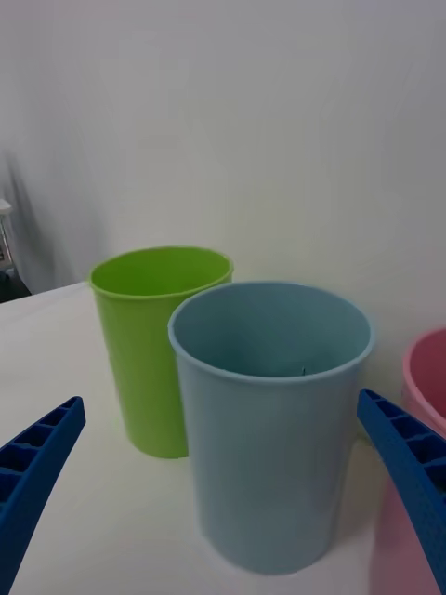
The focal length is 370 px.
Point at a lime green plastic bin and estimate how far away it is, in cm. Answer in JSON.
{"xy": [158, 344], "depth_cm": 37.0}
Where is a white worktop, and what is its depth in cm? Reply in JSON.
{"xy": [93, 521], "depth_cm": 37.8}
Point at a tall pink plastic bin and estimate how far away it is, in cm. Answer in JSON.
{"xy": [398, 539], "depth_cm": 25.0}
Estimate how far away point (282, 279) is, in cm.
50.6
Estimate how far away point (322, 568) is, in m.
0.328
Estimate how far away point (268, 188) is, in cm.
47.4
